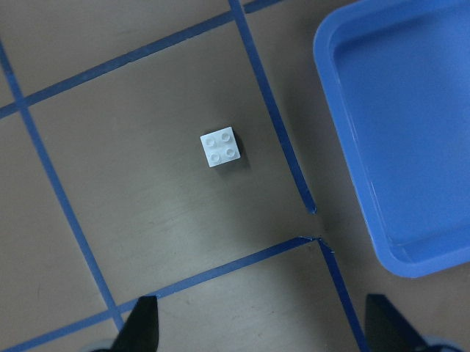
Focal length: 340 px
gap between jaw tips and the large shallow blue plastic tray near (x=392, y=58)?
28.3 cm
The white block near (x=219, y=143) — how far ahead of the fingertips along the approach axis?
18.9 cm
Up or down relative to the camera picture to get the arm pointing at the white block near (x=219, y=143)?
up
Which direction and how far sideways to align the fingertips with the white block near (x=219, y=143)?
left by 3.0 cm
